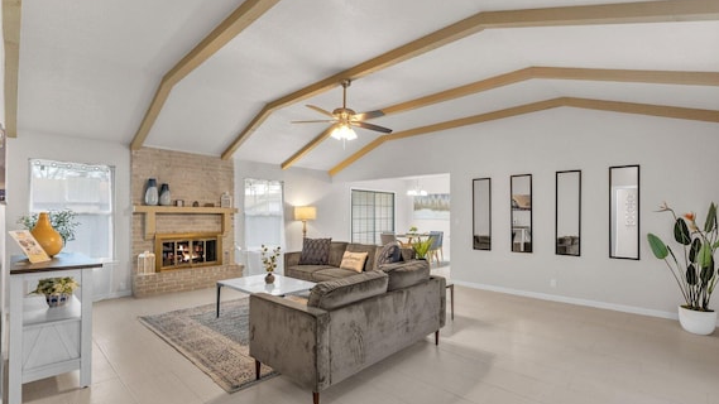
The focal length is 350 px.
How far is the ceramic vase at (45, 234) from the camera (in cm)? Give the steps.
Edge pixels: (38, 213), (60, 252)
Physical size ~ 37.7 cm
Apparent size = sqrt((60 - 38)**2 + (252 - 213)**2) = 45 px
Depth = focal length * physical size / apparent size = 350 * 37.7 / 45 = 293.2 cm
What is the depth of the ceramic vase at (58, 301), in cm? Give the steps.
Edge pixels: (45, 298), (71, 295)
Physical size ~ 21.7 cm
Apparent size = sqrt((71 - 45)**2 + (298 - 295)**2) = 26 px
Depth = focal length * physical size / apparent size = 350 * 21.7 / 26 = 292.1 cm
